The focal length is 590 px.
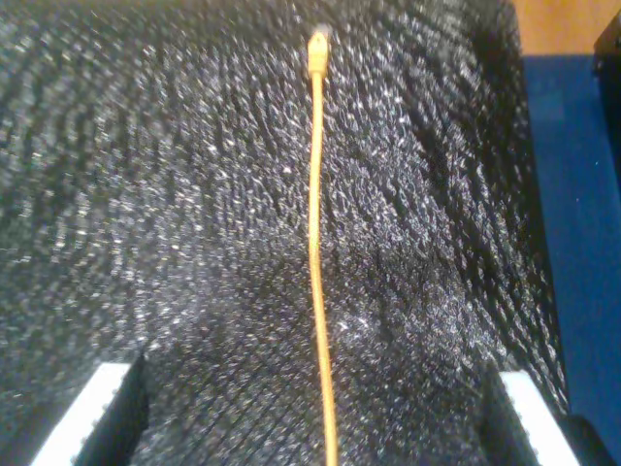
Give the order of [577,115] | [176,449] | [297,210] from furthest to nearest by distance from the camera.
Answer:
1. [577,115]
2. [297,210]
3. [176,449]

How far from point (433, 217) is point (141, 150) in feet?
0.612

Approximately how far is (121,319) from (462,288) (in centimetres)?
20.3

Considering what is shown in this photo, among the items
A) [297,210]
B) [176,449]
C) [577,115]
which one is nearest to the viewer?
[176,449]

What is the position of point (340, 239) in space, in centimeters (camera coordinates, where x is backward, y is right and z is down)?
(-36.4, 1.4, 0.5)

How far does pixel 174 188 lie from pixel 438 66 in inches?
7.49

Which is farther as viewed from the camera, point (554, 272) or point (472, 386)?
point (554, 272)

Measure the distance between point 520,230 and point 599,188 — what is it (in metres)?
0.096

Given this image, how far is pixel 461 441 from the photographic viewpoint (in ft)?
1.115

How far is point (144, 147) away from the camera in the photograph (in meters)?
0.369

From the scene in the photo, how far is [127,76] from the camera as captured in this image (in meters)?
0.379

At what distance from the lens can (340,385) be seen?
0.343m

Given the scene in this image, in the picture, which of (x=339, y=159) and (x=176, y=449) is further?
(x=339, y=159)

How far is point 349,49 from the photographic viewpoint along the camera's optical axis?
39.5 cm

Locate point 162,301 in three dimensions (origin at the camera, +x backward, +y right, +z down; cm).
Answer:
(-34.8, -9.1, 4.1)

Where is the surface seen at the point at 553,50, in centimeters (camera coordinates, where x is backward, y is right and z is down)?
(-45.8, 18.1, -13.8)

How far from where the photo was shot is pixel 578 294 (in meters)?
0.401

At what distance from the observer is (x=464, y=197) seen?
1.230 feet

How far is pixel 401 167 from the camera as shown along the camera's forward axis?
376 mm

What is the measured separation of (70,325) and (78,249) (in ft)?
0.145

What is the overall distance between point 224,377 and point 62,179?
155 mm

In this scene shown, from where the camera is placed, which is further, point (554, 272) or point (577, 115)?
point (577, 115)

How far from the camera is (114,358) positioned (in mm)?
339
